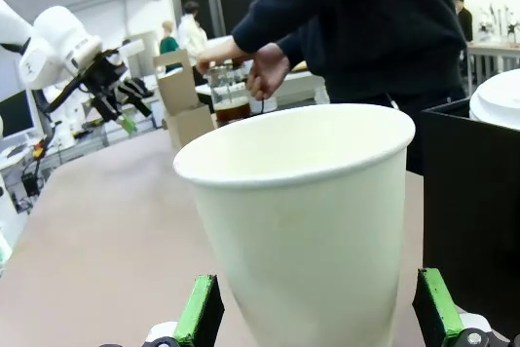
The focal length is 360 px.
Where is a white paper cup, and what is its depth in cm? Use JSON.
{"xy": [304, 243], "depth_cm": 9.5}
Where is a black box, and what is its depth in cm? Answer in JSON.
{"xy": [499, 213], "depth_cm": 18.8}
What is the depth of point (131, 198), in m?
0.560
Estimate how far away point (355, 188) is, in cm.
9.0
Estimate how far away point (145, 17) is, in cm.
534.8
